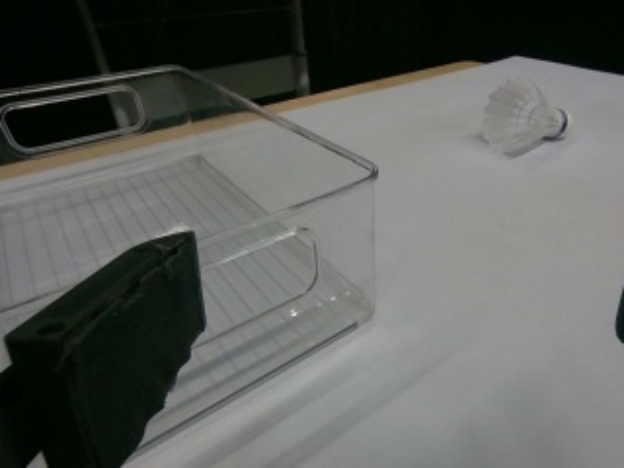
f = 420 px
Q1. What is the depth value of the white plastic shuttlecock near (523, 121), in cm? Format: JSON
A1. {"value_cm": 36.4}

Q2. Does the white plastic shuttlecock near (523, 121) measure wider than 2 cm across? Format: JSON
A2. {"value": true}

